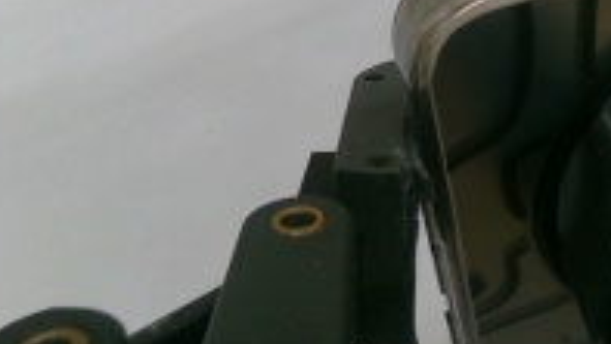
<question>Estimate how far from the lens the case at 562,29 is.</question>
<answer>3.1 inches</answer>
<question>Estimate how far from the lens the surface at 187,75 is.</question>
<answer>9.4 inches</answer>
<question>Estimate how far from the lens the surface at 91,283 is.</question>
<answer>8.1 inches</answer>
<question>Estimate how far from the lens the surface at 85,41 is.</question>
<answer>9.4 inches</answer>
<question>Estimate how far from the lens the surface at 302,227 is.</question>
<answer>3.0 inches</answer>
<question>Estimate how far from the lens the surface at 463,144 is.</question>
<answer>3.4 inches</answer>
